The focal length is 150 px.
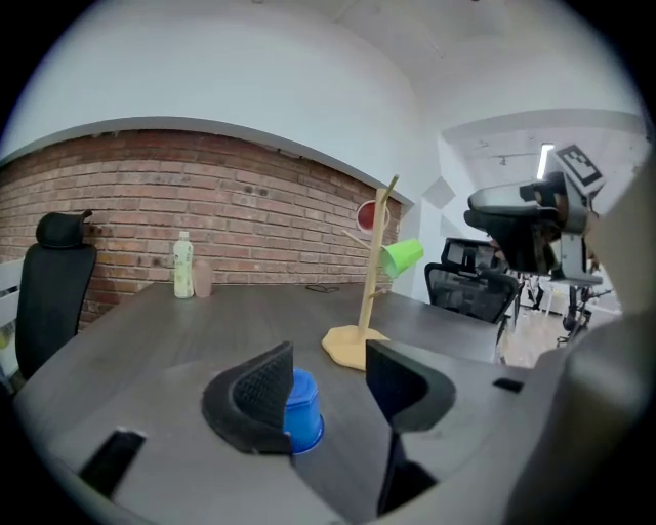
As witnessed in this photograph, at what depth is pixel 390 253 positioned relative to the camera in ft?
0.922

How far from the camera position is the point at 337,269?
3.147 ft

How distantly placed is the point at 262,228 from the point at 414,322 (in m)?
0.751

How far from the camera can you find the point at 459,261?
0.652 metres

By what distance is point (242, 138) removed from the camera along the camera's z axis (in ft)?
1.771

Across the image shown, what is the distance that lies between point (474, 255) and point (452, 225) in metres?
1.427

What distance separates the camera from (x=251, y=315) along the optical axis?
40.4 centimetres

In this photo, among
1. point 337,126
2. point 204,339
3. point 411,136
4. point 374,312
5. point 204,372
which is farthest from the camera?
point 411,136

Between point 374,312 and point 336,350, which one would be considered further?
point 374,312

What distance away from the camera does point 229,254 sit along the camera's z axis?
0.632m

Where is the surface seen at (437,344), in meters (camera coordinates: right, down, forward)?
(0.289, 0.218, 0.340)

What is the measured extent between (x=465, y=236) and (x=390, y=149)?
6.964ft

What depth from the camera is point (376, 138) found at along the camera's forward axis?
824 millimetres

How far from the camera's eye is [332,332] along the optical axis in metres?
0.360

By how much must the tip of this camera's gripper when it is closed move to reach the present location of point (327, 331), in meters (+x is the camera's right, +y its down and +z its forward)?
(-0.014, 0.124, 0.271)

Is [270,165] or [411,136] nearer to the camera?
[270,165]

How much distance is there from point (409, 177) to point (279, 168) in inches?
37.99

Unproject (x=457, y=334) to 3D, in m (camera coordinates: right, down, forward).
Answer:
(0.406, 0.228, 0.383)

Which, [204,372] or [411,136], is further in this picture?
[411,136]

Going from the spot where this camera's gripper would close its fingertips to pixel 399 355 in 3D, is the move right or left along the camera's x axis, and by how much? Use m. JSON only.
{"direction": "right", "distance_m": 0.028}

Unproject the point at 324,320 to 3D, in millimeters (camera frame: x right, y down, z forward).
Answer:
(-16, 170, 443)

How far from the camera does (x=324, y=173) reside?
2.712 feet

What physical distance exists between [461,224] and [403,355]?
2677mm

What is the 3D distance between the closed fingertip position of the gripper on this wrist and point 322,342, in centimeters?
24.3

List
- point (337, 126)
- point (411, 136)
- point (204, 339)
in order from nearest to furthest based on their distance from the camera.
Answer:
point (204, 339) → point (337, 126) → point (411, 136)

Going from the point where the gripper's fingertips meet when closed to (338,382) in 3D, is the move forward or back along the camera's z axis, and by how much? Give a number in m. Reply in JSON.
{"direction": "forward", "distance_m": 0.106}

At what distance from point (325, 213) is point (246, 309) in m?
0.649
